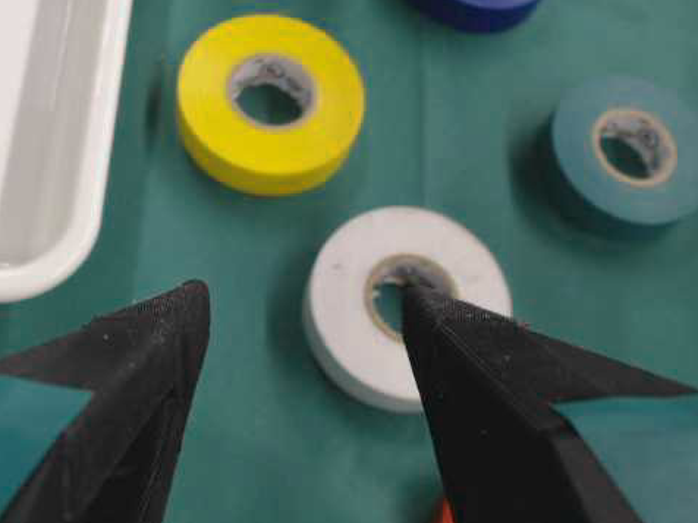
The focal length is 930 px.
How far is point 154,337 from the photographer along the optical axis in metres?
0.11

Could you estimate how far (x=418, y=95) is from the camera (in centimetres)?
37.0

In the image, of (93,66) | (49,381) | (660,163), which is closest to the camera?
(49,381)

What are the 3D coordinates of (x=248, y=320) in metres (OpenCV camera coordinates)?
(-0.034, 0.020, 0.318)

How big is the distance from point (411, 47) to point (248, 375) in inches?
6.04

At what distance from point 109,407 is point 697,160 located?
323mm

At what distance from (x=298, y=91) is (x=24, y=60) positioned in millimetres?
102

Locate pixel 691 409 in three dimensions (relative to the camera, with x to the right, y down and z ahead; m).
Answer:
(0.029, 0.013, 0.082)

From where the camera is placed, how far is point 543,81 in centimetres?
38.6

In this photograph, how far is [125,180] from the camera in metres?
0.33

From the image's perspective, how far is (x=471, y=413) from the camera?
0.11 metres

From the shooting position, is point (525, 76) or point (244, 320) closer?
point (244, 320)

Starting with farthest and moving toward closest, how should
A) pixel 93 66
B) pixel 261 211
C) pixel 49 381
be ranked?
pixel 261 211 > pixel 93 66 > pixel 49 381

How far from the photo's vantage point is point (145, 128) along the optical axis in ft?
1.11

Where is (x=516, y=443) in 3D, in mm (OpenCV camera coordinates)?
(16, 17, 90)

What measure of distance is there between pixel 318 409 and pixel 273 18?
0.15 metres

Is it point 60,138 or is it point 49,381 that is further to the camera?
point 60,138

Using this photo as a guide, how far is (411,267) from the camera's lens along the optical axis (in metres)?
0.32

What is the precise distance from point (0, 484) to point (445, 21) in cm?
34.3

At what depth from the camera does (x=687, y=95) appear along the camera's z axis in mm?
399

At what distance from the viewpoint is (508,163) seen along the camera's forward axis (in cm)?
36.6

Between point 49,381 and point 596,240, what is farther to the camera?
point 596,240

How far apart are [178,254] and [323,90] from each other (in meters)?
0.08
